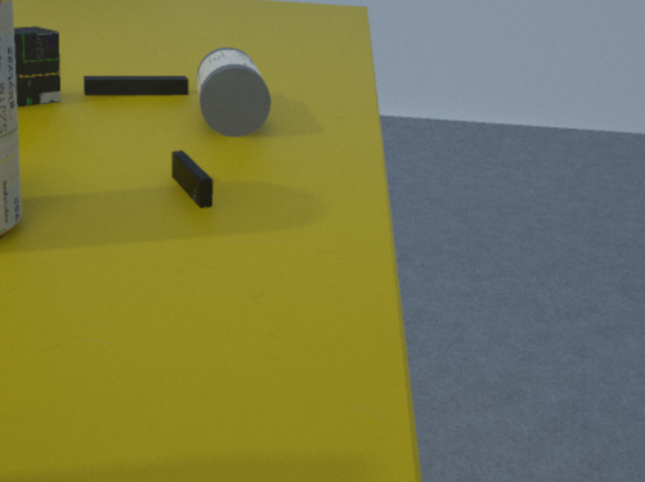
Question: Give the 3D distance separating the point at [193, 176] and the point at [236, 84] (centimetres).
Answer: 13.5

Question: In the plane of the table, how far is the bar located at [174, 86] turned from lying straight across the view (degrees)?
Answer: 19

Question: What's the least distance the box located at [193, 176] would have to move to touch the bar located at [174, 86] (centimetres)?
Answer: 21.5

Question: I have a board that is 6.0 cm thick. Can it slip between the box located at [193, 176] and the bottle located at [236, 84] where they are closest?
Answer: yes

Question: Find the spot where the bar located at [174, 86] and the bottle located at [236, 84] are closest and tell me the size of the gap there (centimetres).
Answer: 1.4

